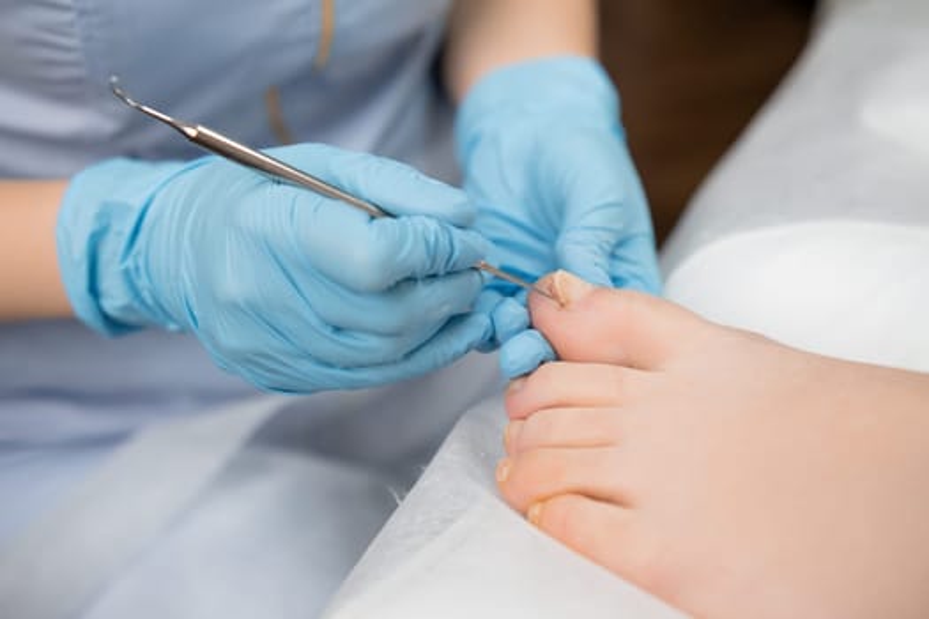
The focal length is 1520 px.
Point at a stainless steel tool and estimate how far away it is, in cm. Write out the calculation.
Position in the image: (284, 172)
Endpoints: (110, 87), (552, 299)
Apparent size = √((552 − 110)² + (299 − 87)²) = 490 px
Physical size ≈ 14.4 cm
Distance = focal length × physical size / apparent size = 1520 × 14.4 / 490 = 44.7 cm
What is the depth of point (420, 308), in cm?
47.9
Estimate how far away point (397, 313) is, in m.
0.476
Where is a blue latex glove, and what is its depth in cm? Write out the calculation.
Position in the image: (278, 266)
Endpoints: (59, 237), (476, 294)
Apparent size = √((476 − 59)² + (294 − 237)²) = 421 px
Physical size ≈ 13.6 cm
Distance = focal length × physical size / apparent size = 1520 × 13.6 / 421 = 49.1 cm
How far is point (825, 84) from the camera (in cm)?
62.9
